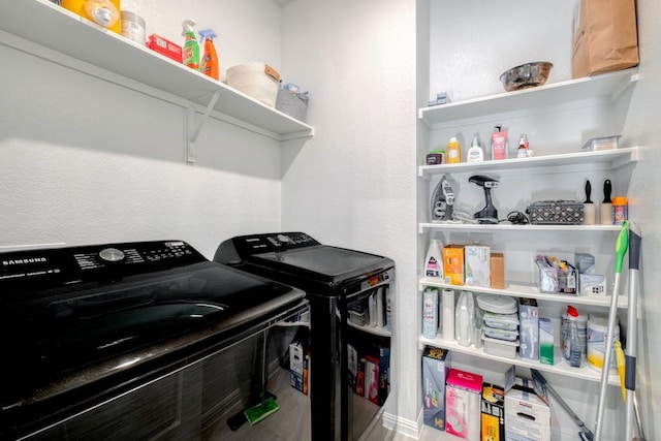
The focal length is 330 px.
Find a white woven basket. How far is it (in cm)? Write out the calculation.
Location: (255, 81)
Edge pixels: (227, 69), (277, 91)
Apparent span = √((277 − 227)² + (91 − 69)²) = 55 px
Physical span ≈ 27.2 cm
Distance = focal length × physical span ÷ apparent span = 330 × 27.2 ÷ 55 = 163.2 cm
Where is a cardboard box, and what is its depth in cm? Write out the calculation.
Location: (435, 386)
Edge pixels: (434, 427), (435, 348)
Apparent span = √((435 − 434)² + (427 − 348)²) = 79 px
Physical span ≈ 42.8 cm
Distance = focal length × physical span ÷ apparent span = 330 × 42.8 ÷ 79 = 178.8 cm
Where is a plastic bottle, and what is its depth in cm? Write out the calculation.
Location: (573, 339)
Edge pixels: (571, 306), (574, 367)
Apparent span = √((574 − 571)² + (367 − 306)²) = 61 px
Physical span ≈ 28.5 cm
Distance = focal length × physical span ÷ apparent span = 330 × 28.5 ÷ 61 = 154.2 cm
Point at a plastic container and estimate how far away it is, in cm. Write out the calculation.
Location: (600, 342)
Edge pixels: (599, 316), (600, 370)
Apparent span = √((600 − 599)² + (370 − 316)²) = 54 px
Physical span ≈ 24.6 cm
Distance = focal length × physical span ÷ apparent span = 330 × 24.6 ÷ 54 = 150.3 cm
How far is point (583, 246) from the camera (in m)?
1.659
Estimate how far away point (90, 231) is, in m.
1.324
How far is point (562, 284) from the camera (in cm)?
155.3
